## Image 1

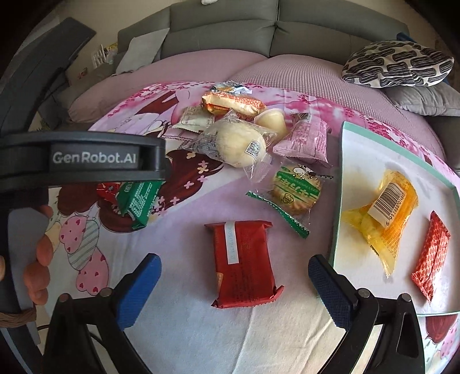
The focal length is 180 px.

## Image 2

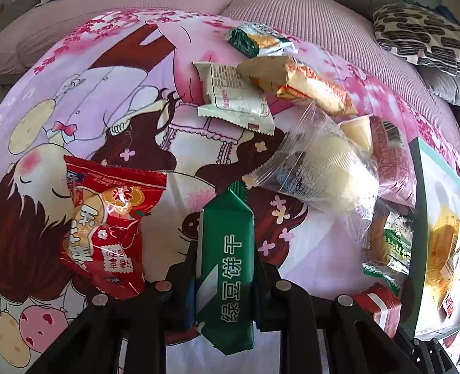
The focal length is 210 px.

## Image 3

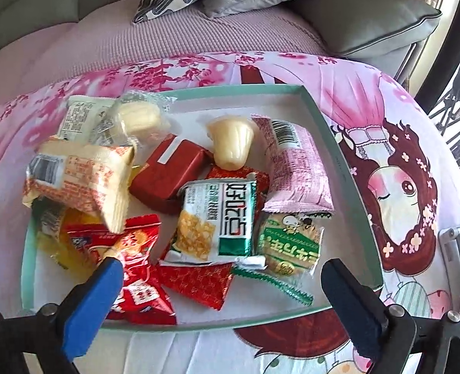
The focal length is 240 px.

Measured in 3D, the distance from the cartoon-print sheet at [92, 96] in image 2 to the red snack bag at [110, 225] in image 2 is 5.1in.
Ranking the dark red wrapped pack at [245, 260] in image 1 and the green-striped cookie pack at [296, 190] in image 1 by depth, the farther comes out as the green-striped cookie pack.
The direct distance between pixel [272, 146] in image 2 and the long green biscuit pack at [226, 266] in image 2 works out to 4.3in.
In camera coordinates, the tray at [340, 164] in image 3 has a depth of 8.1in.
